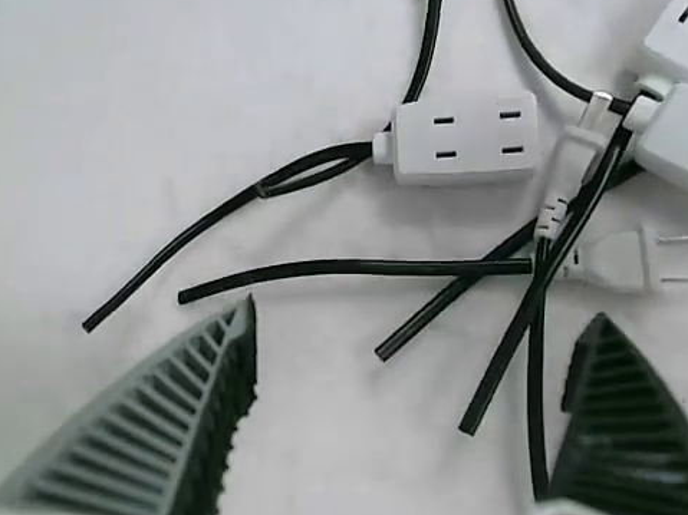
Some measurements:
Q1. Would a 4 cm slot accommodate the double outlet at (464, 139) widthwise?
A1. Yes.

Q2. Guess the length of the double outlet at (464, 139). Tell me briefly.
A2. around 5.2 cm

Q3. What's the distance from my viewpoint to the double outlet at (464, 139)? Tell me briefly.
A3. 20.7 cm, roughly.

